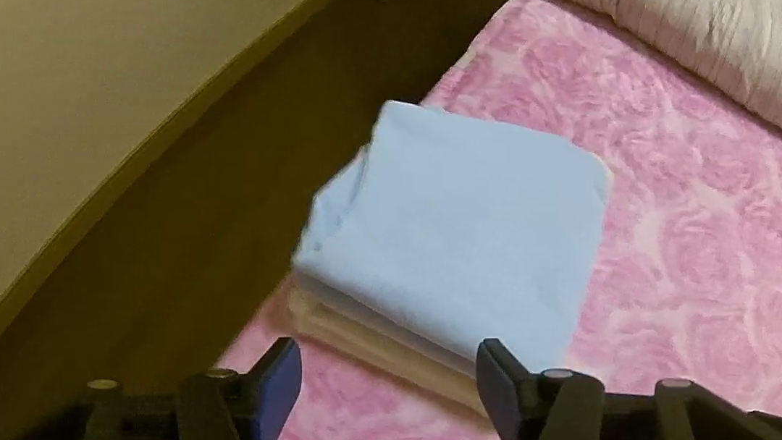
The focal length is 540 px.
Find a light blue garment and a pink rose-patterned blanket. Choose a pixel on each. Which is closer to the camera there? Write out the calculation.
Light blue garment: pixel (457, 232), depth ≈ 45.7 cm
Pink rose-patterned blanket: pixel (755, 275), depth ≈ 54.2 cm
Compare the depths: 45.7 < 54.2
Closer to the camera: light blue garment
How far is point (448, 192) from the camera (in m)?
0.482
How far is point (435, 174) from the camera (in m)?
0.494
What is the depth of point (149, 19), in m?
1.131
